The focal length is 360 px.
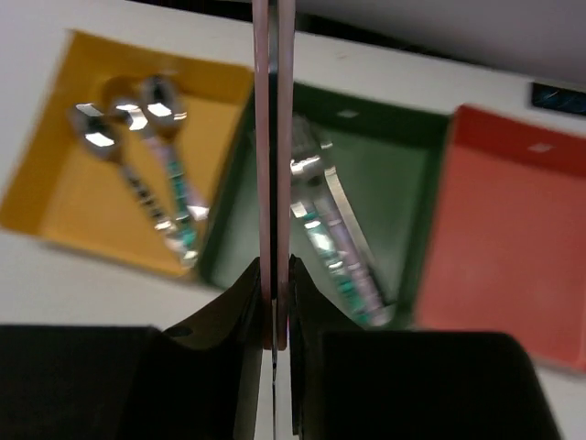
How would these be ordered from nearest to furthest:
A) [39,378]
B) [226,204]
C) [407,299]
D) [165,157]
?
[39,378] → [407,299] → [226,204] → [165,157]

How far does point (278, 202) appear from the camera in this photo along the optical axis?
0.096 m

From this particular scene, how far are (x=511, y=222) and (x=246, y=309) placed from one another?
0.352 metres

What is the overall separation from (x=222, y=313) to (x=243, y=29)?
40.5 centimetres

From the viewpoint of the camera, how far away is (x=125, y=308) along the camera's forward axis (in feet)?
1.128

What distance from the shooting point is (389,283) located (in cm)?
34.2

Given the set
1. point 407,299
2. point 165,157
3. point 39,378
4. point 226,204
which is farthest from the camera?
point 165,157

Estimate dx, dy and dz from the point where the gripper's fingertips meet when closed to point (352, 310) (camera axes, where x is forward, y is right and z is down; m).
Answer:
(0.183, 0.061, 0.062)

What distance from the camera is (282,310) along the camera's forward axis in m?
0.113

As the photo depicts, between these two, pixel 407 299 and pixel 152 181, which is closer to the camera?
pixel 407 299

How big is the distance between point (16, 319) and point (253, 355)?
37.1 cm

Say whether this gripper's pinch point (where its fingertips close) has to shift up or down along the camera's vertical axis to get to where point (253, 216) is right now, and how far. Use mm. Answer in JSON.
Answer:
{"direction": "up", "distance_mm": 25}

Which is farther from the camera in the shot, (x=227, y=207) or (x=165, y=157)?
(x=165, y=157)

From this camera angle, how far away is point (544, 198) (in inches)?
14.20

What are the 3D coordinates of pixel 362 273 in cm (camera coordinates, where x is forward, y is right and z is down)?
(33.6, 6.4, 4.5)

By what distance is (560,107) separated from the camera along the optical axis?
15.03 inches

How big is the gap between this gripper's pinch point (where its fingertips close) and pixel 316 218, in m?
0.205

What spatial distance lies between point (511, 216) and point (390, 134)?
0.147 meters

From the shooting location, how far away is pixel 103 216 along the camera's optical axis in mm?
363

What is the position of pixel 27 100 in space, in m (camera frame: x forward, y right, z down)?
(0.392, -0.294, -0.138)

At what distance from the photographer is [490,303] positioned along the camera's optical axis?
0.338m

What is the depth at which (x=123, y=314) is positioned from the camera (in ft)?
1.124

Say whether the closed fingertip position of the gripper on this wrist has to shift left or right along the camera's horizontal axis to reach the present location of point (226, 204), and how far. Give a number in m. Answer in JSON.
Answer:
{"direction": "left", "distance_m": 0.057}

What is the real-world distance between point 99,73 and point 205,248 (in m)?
0.238

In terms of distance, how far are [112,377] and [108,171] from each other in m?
0.391

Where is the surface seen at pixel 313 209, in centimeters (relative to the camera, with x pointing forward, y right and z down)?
(35.4, 2.0, -1.6)

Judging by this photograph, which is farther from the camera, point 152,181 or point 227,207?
point 152,181
